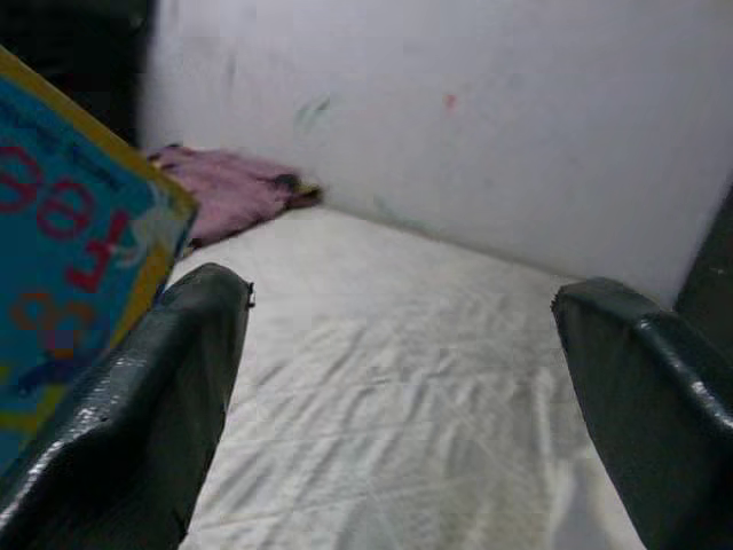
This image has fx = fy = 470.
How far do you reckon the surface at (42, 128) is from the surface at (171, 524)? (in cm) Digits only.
18.9
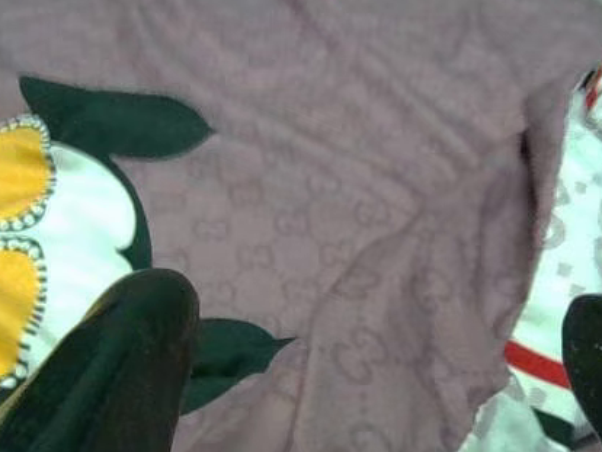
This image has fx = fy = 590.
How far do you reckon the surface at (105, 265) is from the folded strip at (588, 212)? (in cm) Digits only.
18.7
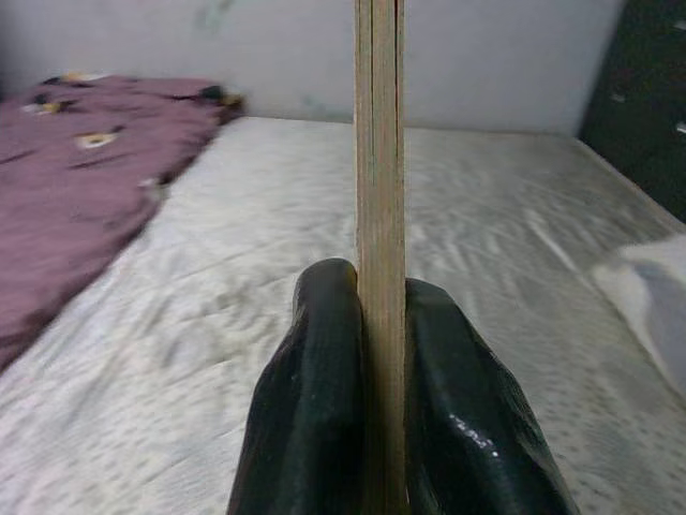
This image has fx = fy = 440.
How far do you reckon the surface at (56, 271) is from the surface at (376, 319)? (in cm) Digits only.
70.2
